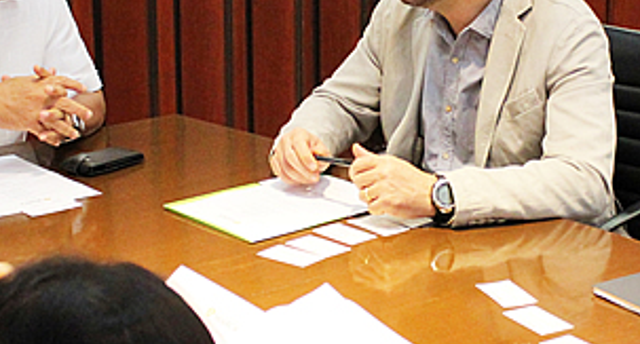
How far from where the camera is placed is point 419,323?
2.03m

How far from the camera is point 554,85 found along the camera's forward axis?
9.33ft

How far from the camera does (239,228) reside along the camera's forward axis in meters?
2.49

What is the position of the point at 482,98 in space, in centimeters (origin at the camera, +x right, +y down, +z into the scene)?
(37, -17, 292)

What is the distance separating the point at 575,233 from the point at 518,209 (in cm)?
12

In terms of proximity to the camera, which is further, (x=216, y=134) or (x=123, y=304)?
(x=216, y=134)

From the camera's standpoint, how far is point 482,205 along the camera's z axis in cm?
246

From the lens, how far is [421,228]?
2.49 meters

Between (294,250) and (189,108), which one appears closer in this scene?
(294,250)

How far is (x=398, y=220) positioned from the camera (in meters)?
2.54

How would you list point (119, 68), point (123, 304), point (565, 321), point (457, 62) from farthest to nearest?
1. point (119, 68)
2. point (457, 62)
3. point (565, 321)
4. point (123, 304)

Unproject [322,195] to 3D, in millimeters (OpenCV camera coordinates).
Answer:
(5, 50, 2721)

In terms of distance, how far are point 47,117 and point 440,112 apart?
36.7 inches

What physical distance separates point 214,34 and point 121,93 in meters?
0.44

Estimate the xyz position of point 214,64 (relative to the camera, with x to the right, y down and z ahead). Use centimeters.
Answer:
(-41, -42, 494)

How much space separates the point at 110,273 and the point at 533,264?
4.51 feet

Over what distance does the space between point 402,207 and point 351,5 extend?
9.41 ft

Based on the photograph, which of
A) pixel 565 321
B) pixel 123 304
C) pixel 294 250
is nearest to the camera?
pixel 123 304

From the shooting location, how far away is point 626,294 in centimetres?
208

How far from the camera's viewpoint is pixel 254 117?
5165mm

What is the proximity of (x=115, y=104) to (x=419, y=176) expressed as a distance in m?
2.46

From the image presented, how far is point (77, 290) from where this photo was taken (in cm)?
100

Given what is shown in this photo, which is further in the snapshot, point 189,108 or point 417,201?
point 189,108
